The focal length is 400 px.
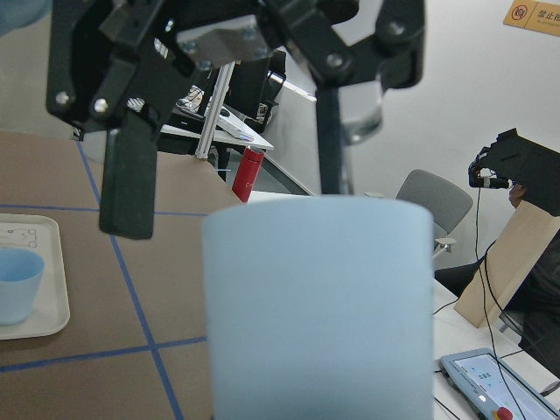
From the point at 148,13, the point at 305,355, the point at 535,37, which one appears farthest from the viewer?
the point at 535,37

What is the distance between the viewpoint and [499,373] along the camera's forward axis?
993mm

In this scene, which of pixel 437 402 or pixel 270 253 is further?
pixel 437 402

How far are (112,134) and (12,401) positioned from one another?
466 millimetres

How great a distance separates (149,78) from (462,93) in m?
2.877

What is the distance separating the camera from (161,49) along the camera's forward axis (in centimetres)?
16.6

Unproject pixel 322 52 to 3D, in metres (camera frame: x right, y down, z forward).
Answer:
(0.014, -0.052, 0.135)

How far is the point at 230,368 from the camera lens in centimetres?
12.4

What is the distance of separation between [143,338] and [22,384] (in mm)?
165

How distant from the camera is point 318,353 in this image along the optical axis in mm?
114

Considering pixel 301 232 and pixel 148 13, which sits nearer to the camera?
pixel 301 232

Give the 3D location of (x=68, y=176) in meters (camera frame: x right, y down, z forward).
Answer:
(-0.511, -0.078, 0.973)

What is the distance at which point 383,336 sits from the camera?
0.117m

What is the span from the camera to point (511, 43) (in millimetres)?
2429

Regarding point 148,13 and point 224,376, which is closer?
point 224,376

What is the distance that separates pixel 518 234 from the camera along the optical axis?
1.154m

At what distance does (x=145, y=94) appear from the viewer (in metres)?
0.162

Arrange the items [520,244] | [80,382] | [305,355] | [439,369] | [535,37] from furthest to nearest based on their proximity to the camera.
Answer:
[535,37]
[520,244]
[439,369]
[80,382]
[305,355]

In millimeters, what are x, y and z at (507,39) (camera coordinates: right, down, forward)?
(1375, -1024, 2443)

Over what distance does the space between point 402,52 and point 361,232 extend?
6.9 centimetres

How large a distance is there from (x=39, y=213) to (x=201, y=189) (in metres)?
0.455

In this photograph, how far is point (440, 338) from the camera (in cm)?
110.8

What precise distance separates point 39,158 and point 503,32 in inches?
103.21
